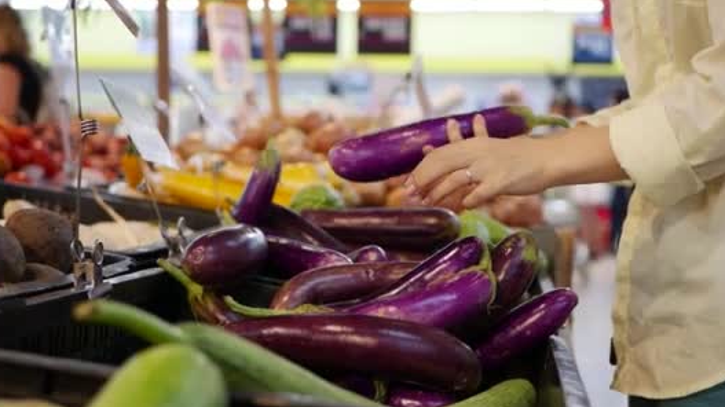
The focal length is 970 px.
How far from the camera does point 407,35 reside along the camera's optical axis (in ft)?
28.8

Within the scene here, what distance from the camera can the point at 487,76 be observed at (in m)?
11.4

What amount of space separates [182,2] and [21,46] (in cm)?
429

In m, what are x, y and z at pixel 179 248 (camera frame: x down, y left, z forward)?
(0.08, 0.32, 1.72)

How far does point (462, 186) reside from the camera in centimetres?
139

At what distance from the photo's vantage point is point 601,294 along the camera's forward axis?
652 centimetres

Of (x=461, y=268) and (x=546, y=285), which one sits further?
(x=546, y=285)

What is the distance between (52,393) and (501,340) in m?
0.65

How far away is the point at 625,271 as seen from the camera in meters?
1.58

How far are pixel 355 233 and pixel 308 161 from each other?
1426mm

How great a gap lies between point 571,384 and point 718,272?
50 centimetres

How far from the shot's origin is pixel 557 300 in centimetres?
137

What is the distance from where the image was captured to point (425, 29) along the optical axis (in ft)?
37.3

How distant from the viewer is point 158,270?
5.27 ft

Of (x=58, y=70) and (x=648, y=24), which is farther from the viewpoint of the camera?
(x=58, y=70)

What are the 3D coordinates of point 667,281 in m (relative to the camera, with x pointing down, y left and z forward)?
(0.12, -0.48, 1.52)

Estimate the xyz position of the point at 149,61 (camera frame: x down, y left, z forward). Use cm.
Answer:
(-164, 245, 1117)

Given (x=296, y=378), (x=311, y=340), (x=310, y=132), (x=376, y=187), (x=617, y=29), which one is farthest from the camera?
(x=310, y=132)

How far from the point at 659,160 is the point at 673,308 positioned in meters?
0.29

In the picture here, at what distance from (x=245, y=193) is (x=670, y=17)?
0.87 metres

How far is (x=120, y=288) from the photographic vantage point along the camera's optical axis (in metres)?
1.50

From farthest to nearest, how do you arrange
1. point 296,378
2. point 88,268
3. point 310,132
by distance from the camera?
point 310,132 → point 88,268 → point 296,378
